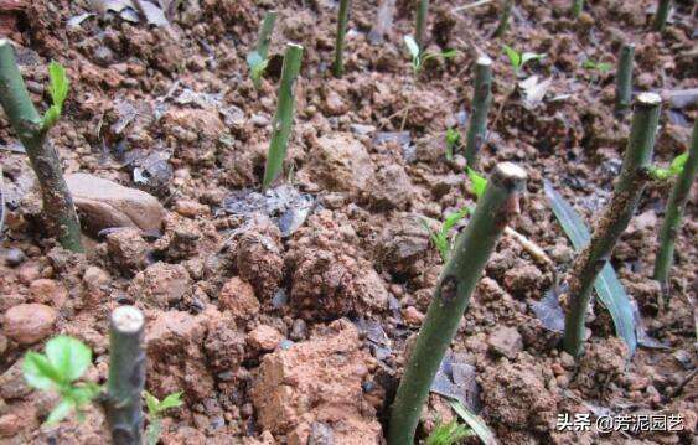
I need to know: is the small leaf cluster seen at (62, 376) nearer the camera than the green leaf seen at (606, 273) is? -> Yes.
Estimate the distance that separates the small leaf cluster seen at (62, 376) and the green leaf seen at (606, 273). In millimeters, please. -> 232 mm.
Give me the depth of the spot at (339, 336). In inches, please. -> 12.6 in.
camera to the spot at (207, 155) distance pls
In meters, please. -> 0.376 m.
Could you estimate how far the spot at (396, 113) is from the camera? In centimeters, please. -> 43.9 cm.
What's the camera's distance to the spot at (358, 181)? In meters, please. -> 0.385 m.
